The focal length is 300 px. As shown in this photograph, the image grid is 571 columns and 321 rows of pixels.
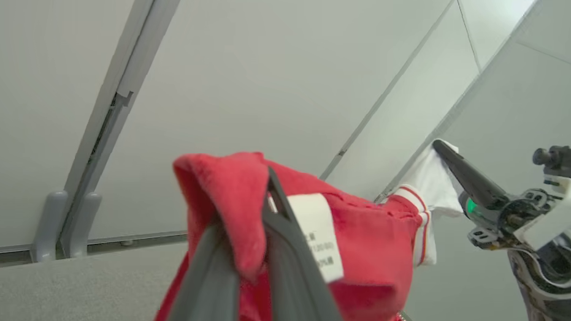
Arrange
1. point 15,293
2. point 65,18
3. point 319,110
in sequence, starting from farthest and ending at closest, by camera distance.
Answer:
point 319,110, point 65,18, point 15,293

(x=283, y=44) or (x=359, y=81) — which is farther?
(x=359, y=81)

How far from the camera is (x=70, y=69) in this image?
0.43 m

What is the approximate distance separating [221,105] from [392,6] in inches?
22.55

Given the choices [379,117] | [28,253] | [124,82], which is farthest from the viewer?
[379,117]

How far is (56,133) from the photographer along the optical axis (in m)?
0.49

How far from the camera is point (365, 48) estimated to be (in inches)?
35.71

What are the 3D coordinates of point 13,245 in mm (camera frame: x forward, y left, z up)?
(577, 557, -178)

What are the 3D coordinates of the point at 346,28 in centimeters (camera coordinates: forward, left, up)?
(79.5, -16.3, 35.3)

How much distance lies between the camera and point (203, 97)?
64.2 centimetres

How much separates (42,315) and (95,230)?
1.449 feet

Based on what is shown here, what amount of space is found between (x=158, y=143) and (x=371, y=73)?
0.72 m

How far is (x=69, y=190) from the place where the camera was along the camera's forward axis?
0.58 metres

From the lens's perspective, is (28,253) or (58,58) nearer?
(58,58)

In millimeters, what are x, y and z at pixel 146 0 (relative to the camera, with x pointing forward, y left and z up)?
(442, 222, 256)

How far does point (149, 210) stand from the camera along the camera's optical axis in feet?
2.54

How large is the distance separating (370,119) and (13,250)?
45.93 inches

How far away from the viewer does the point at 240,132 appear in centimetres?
79.9

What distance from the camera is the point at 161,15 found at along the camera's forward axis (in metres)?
0.47

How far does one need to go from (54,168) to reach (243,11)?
0.47 meters

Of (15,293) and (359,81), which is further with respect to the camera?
(359,81)

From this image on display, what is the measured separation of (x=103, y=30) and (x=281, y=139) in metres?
0.60

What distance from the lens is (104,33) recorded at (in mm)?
432
